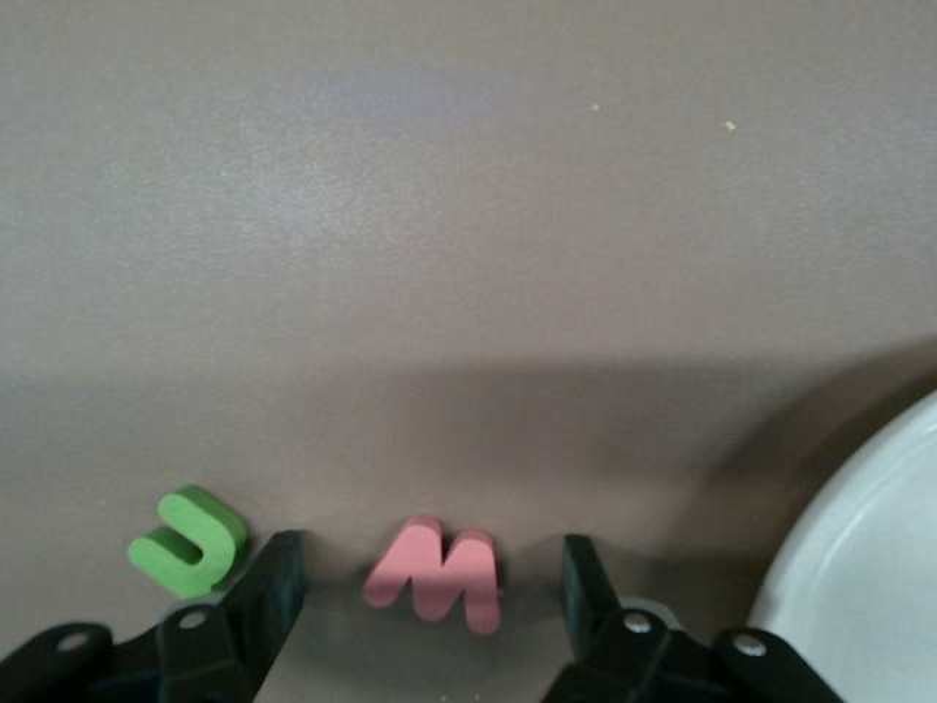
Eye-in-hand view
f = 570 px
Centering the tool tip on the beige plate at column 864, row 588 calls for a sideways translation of 10.9 cm to the right.
